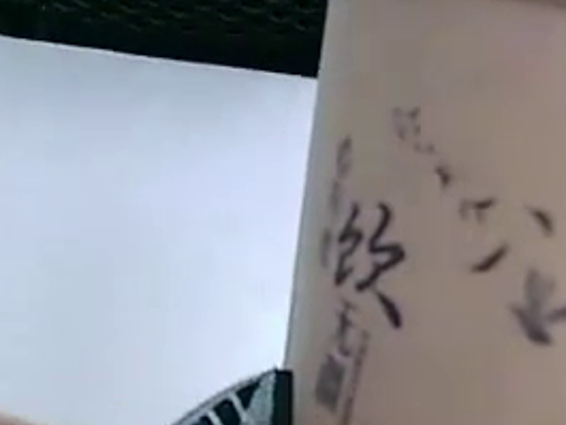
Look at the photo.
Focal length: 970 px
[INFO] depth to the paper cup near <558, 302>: 0.09 m
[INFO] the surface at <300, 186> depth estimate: 0.42 m
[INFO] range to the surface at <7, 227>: 0.41 m
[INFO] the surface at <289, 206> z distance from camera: 0.41 m
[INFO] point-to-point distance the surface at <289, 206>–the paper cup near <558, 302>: 0.32 m
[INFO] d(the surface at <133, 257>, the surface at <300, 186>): 0.08 m
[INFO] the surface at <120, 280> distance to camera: 0.39 m
